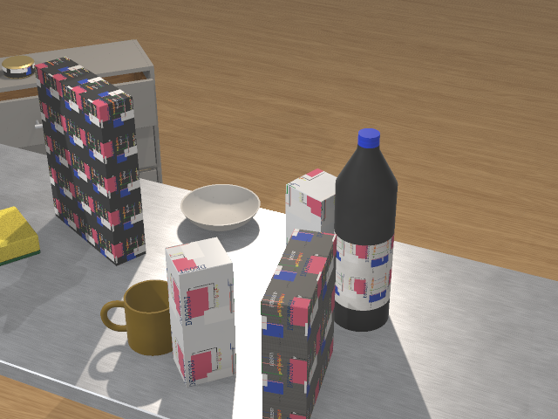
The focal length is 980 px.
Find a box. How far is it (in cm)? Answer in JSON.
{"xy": [298, 326], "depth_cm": 120.5}
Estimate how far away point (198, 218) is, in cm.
173.5
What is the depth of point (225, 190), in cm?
177.9
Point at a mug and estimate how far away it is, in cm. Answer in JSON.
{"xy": [144, 326], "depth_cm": 139.8}
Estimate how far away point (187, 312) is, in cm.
130.2
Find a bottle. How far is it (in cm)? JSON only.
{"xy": [364, 236], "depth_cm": 138.3}
